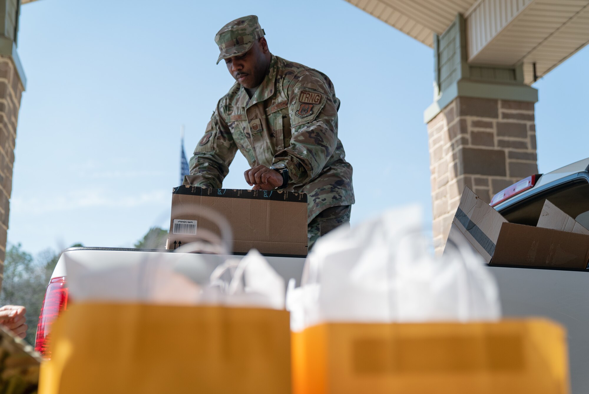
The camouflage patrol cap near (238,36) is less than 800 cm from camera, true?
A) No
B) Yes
B)
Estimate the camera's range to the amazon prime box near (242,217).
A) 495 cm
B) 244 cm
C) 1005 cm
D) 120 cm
B)
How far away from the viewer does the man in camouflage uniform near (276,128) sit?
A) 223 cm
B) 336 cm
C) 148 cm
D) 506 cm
B)
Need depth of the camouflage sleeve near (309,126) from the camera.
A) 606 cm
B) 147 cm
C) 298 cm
C)
